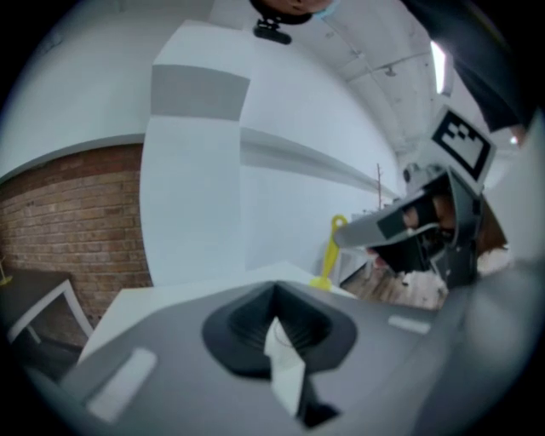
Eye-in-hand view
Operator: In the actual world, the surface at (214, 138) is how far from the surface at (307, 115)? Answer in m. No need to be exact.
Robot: Best guess: 0.72 metres.
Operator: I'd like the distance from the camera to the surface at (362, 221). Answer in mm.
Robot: That's 104 millimetres.
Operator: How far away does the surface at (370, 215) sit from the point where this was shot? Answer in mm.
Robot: I'd estimate 99 millimetres.
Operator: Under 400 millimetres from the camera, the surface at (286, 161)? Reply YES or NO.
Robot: NO.
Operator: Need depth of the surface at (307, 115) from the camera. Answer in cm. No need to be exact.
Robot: That's 78 centimetres.
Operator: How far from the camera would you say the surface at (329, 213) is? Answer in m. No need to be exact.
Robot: 1.16 metres, roughly.
